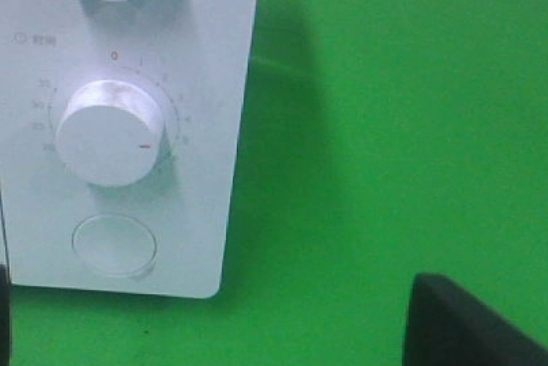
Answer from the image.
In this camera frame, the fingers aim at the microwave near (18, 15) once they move up.
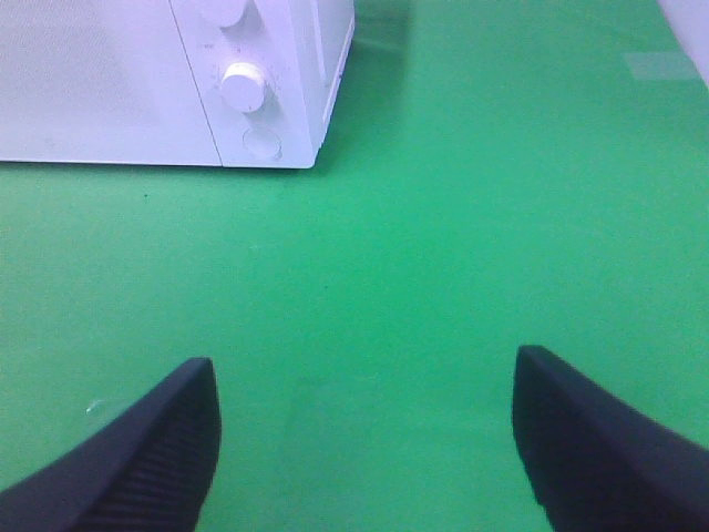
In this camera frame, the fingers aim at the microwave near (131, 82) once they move up.
